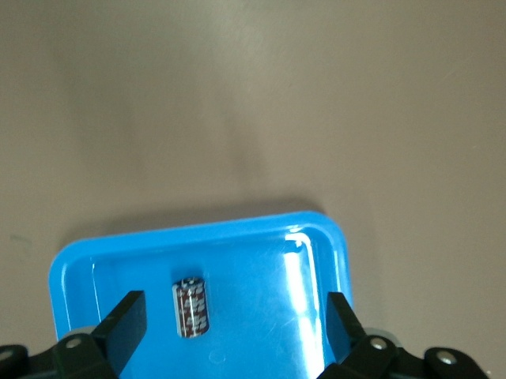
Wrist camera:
**Question:** Alignment to the glossy blue tray at (x=315, y=238), two components please: lateral and vertical.
[A] right: 2.7in, then up: 0.3in
[B] left: 2.7in, then up: 0.3in
**Answer:** [A] right: 2.7in, then up: 0.3in

**Question:** Say how far the tool tip is from the dark capacitor at (x=191, y=307).
[A] 2.9in
[B] 13.3in
[C] 4.8in
[D] 8.0in
**Answer:** [C] 4.8in

